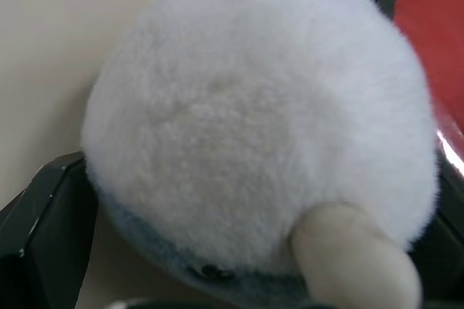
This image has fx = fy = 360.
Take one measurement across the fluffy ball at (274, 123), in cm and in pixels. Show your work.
Physical span: about 7.0 cm
Endpoints: (112, 217), (409, 45)
Span in pixels = sqrt((409 - 112)^2 + (217 - 45)^2) = 343 px
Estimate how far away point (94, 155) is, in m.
0.072
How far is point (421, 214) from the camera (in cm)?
6.3
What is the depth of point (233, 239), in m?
0.059
